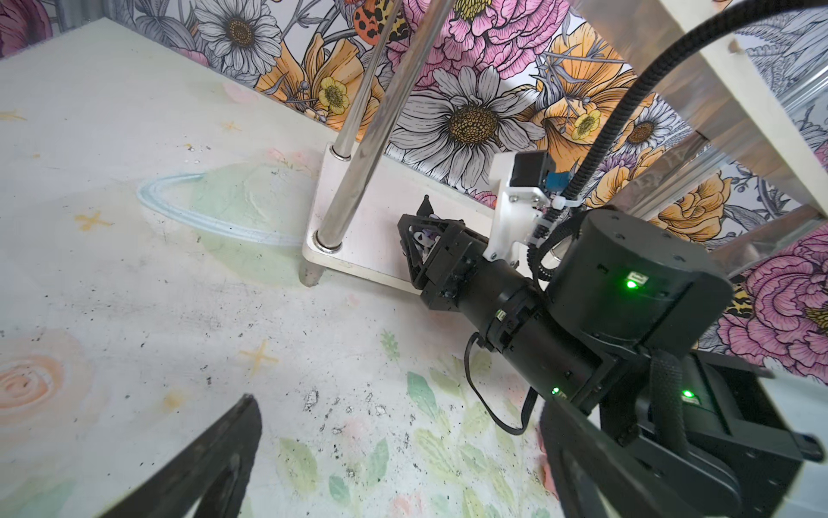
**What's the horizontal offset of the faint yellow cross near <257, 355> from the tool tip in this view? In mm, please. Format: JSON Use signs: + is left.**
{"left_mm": 130}

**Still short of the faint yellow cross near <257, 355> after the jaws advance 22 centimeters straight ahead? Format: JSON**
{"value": false}

